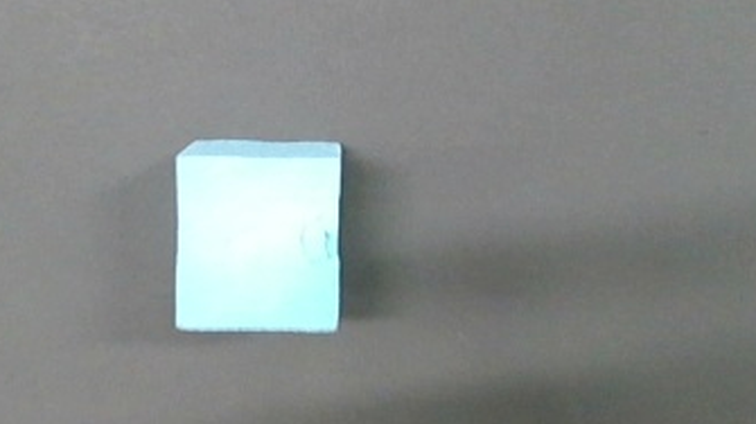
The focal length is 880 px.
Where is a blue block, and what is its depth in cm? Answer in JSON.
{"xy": [256, 199], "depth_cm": 29.7}
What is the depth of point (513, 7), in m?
0.342
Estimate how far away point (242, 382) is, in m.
0.379
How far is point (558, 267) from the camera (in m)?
0.364
